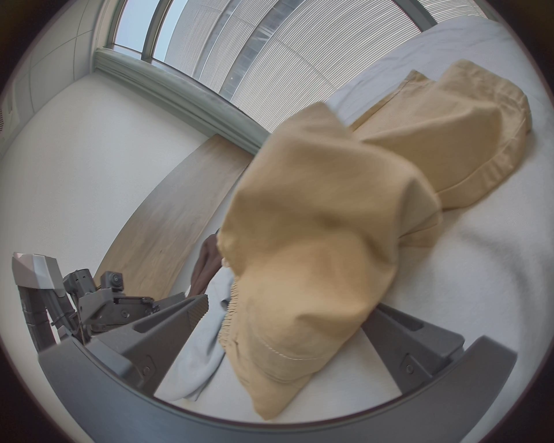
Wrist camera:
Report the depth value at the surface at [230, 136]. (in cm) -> 107.8 cm
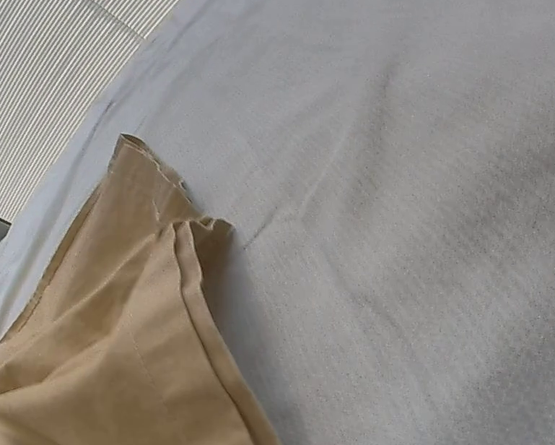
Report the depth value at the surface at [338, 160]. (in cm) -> 16.0 cm
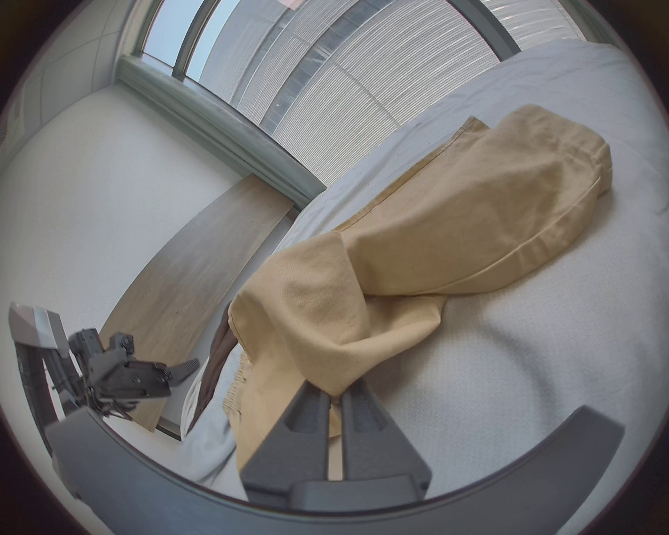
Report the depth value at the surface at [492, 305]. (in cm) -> 7.7 cm
